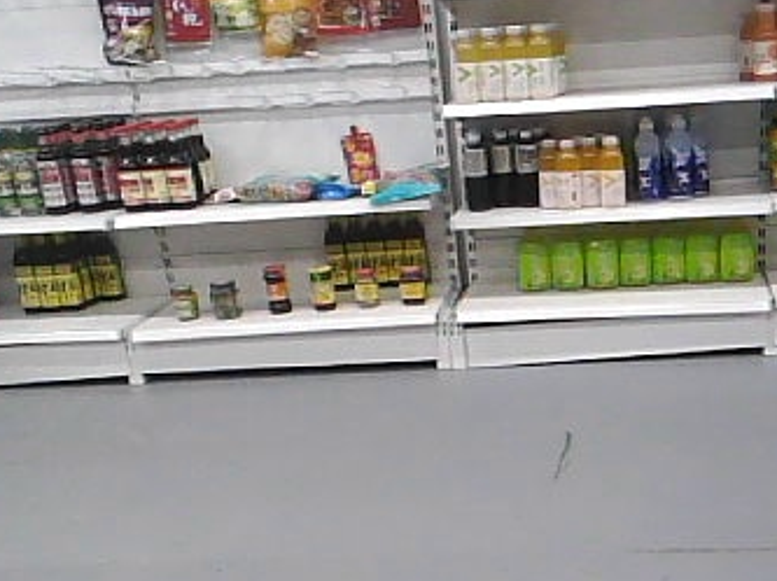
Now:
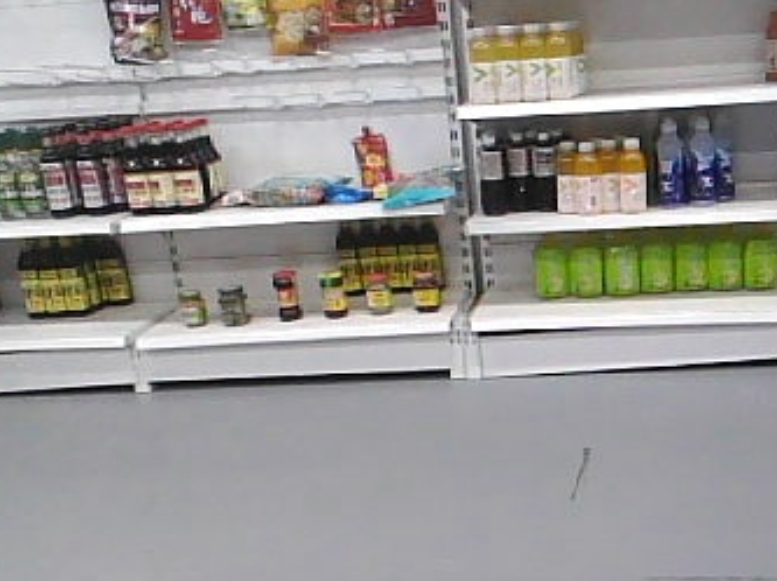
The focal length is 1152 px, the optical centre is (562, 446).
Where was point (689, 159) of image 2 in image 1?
[666, 156]
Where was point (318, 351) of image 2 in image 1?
[308, 343]
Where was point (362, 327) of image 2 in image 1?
[351, 320]
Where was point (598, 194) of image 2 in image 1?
[579, 190]
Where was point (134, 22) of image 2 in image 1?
[127, 24]
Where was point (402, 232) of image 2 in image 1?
[389, 227]
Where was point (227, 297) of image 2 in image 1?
[219, 291]
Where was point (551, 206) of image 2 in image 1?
[534, 202]
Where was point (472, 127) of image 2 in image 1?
[457, 125]
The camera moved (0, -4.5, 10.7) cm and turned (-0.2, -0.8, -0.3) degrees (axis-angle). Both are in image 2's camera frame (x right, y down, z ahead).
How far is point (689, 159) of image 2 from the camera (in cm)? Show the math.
In image 1: (666, 156)
Lens distortion: small
Corrected for the turn = (666, 156) rotated by (0.2, 0.8, 0.3) degrees = (684, 152)
Shift in y = 152 - 159 = -7 px, too small to triangulate
Depth by eye ~ 303.2 cm
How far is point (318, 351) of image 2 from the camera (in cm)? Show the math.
In image 1: (308, 343)
Lens distortion: small
Corrected for the turn = (308, 343) rotated by (0.2, 0.8, 0.3) degrees = (325, 338)
Shift in y = 338 - 351 = -13 px
Pixels from centre = 338 - 446 = -108 px
Depth = (focal length * move down - pixels from centre * move ahead) / shift = (1152 * (-4.5) - (-108) * 10.7) / (-13) = (-5184 - (-1155.6)) / (-13) = -4028.4 / (-13) = 309.9 cm
